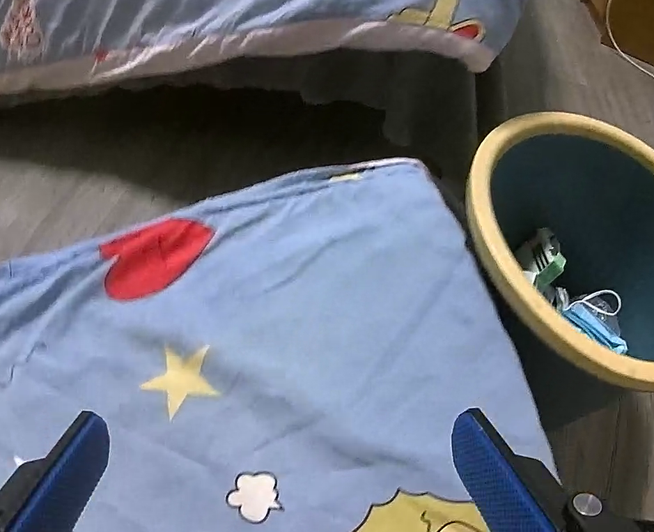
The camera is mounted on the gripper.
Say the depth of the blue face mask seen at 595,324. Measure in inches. I'd say 15.3 in.
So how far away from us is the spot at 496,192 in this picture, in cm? About 35.5 cm.
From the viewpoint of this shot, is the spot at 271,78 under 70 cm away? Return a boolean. True
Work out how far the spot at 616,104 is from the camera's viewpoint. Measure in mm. The camera is 816 mm from the spot at 616,104.
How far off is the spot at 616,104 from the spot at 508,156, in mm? It comes to 795 mm.
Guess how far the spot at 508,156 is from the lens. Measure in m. It's roughly 0.337 m from the lens.
